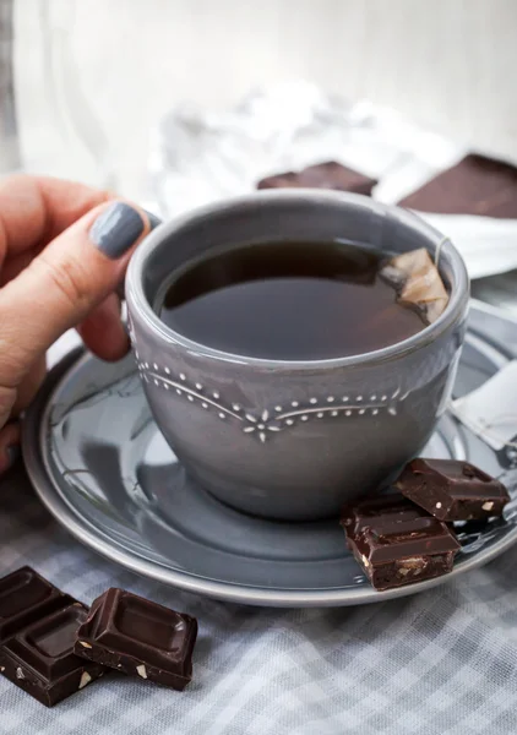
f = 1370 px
<question>Is the gray ceramic cup more than 0.05 m in width? Answer in JSON.</question>
<answer>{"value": true}</answer>
